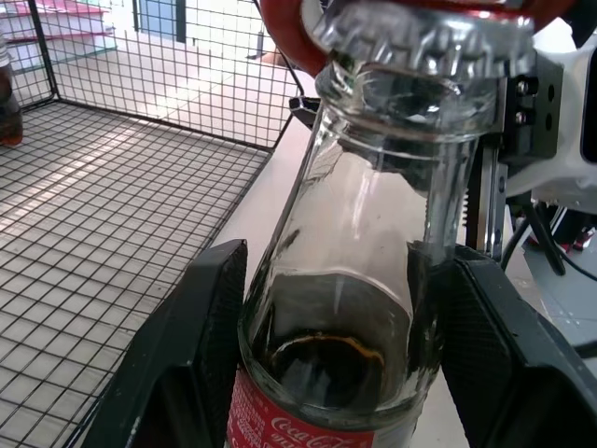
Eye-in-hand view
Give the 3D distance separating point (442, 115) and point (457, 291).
approx. 1.4 inches
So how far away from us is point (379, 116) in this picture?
approx. 2.7 inches
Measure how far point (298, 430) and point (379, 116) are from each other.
approx. 2.6 inches
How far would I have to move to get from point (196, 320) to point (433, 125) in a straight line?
approx. 2.2 inches
